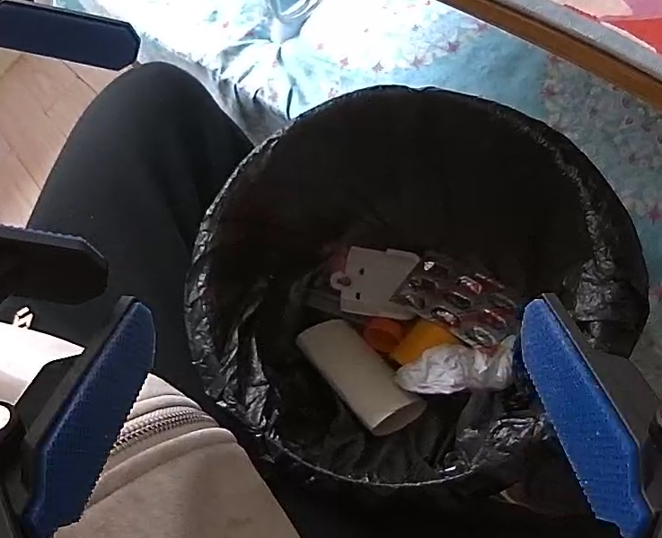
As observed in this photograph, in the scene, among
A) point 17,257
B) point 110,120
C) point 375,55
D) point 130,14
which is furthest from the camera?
point 130,14

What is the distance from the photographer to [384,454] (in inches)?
12.60

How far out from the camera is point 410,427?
367mm

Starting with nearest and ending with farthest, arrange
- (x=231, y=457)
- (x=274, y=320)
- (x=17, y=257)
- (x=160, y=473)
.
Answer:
(x=17, y=257)
(x=160, y=473)
(x=231, y=457)
(x=274, y=320)

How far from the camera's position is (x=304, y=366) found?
39.1 cm

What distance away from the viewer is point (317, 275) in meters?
0.439

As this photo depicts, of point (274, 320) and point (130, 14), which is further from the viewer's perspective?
point (130, 14)

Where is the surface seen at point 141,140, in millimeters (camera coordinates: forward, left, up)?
(408, 150, 97)

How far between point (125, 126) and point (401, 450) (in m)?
0.318

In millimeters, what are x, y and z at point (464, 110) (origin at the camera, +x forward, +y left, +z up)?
(303, -78, 91)

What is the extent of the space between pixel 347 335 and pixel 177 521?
26.8 centimetres

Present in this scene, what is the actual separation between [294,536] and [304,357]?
0.196 m

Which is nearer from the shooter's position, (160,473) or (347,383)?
(160,473)

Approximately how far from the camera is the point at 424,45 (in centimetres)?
49.9

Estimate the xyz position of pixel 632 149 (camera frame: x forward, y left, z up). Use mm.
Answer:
(415, -259, 94)

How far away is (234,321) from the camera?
0.324m

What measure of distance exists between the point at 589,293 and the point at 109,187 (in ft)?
1.070

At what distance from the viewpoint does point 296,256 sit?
0.399 m

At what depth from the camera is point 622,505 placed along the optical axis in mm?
68

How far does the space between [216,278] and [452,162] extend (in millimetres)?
165

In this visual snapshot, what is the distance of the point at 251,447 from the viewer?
29.5 cm

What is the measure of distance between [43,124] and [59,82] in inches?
5.02

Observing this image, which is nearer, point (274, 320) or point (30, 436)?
point (30, 436)
